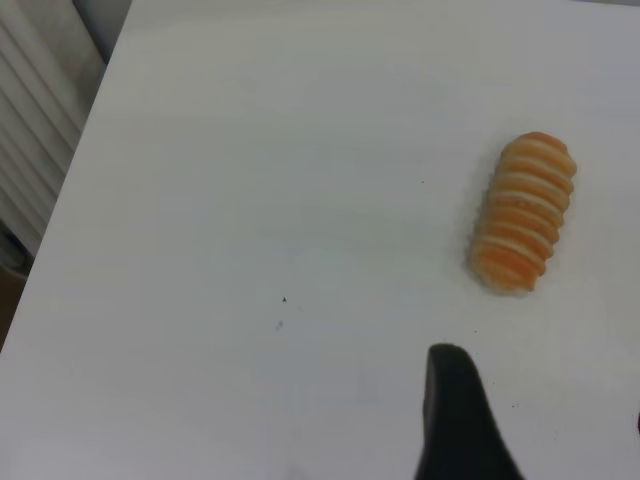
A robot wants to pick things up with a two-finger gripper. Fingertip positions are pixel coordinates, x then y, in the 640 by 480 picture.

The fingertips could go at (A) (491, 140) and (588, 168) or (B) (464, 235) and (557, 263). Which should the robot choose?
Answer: B

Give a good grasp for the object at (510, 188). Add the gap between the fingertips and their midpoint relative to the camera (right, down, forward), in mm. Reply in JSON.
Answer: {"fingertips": [[471, 199], [572, 231]], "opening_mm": 85, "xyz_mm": [162, -26, 512]}

